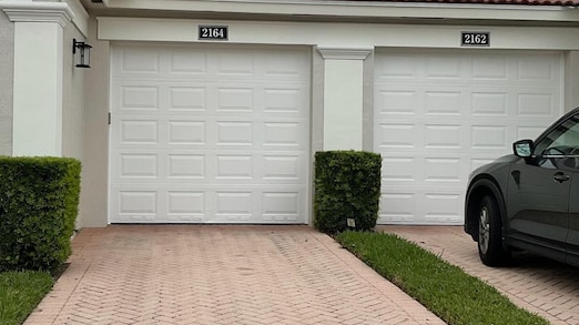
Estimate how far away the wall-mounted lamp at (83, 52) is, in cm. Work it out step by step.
Edge pixels: (81, 40), (81, 68)
Physical size: about 37.7 cm
Apparent size = 68 - 40 = 28 px
Focal length: about 780 px
Depth = focal length * physical size / apparent size = 780 * 37.7 / 28 = 1050.2 cm
